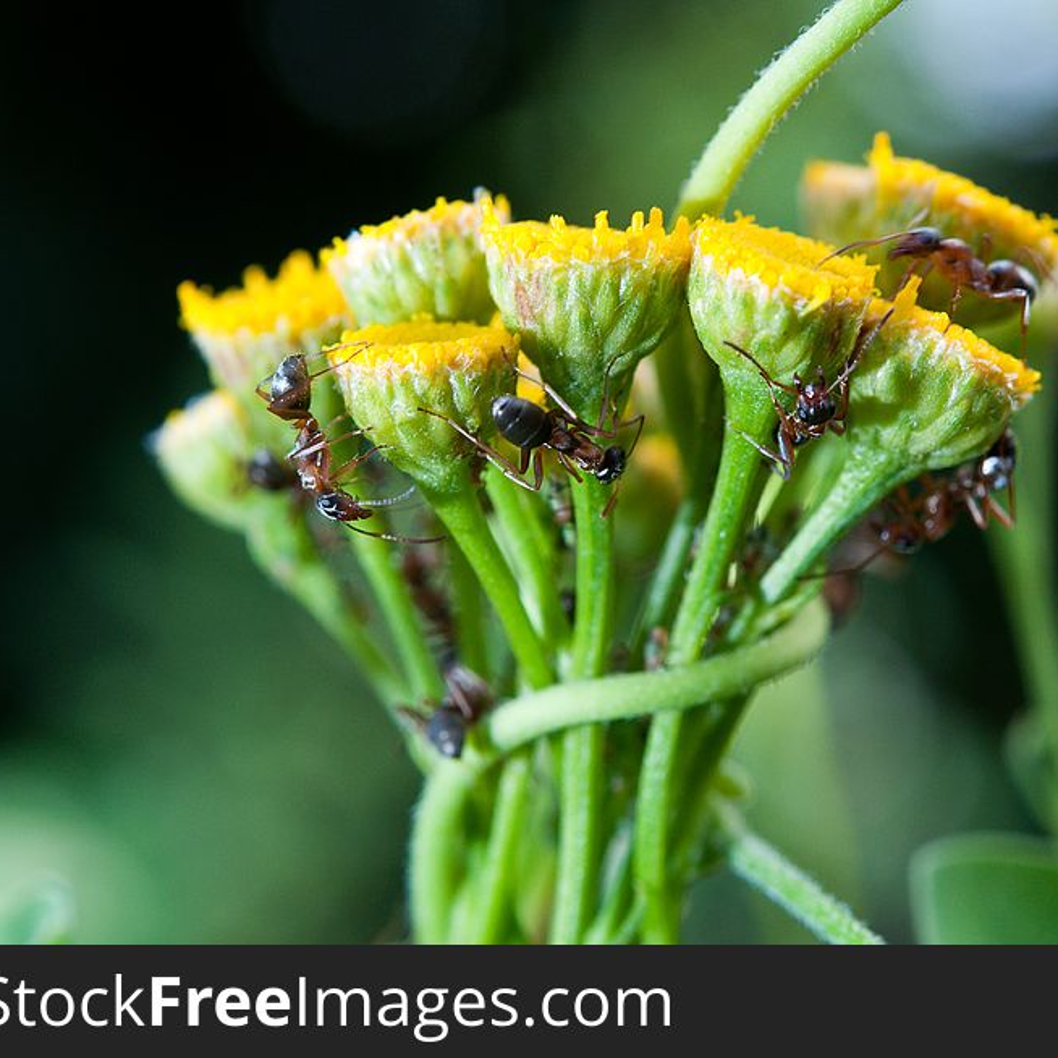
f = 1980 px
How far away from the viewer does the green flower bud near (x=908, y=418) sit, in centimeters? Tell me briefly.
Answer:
Looking through the camera, the green flower bud near (x=908, y=418) is about 7.5 cm away.
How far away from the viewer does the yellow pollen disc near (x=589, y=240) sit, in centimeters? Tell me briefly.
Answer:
Looking through the camera, the yellow pollen disc near (x=589, y=240) is about 7.3 cm away.
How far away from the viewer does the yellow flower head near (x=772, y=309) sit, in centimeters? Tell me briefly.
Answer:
Looking through the camera, the yellow flower head near (x=772, y=309) is about 7.1 cm away.
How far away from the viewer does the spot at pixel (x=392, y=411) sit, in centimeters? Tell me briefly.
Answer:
Looking through the camera, the spot at pixel (x=392, y=411) is about 7.3 cm away.
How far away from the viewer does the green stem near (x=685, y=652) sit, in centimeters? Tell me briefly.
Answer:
Looking through the camera, the green stem near (x=685, y=652) is about 7.4 cm away.
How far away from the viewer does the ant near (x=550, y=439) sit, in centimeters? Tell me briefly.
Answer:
Looking through the camera, the ant near (x=550, y=439) is about 7.5 cm away.
